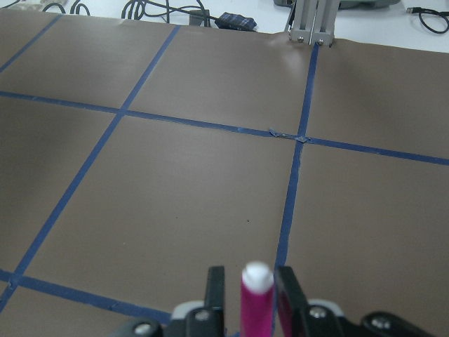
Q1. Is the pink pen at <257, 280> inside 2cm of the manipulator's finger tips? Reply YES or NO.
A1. YES

